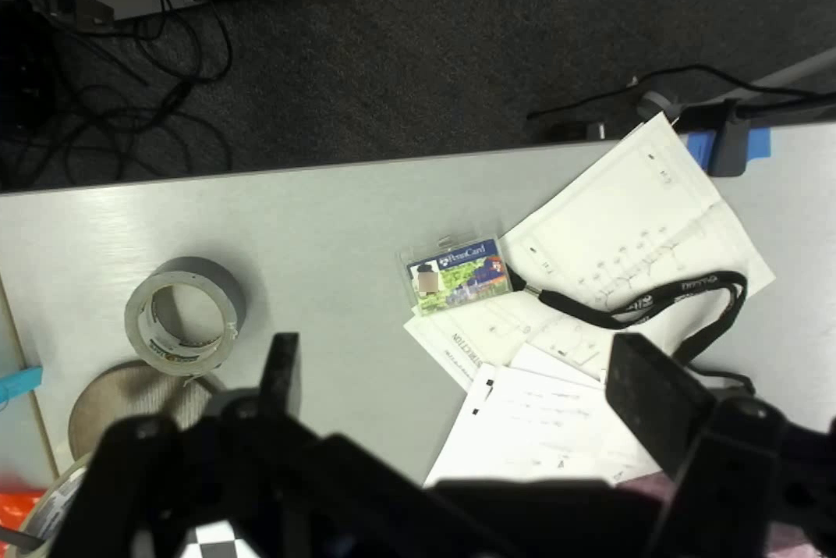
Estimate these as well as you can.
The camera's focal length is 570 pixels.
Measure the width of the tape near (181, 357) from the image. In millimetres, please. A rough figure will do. 99 millimetres
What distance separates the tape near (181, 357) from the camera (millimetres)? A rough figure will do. 538 millimetres
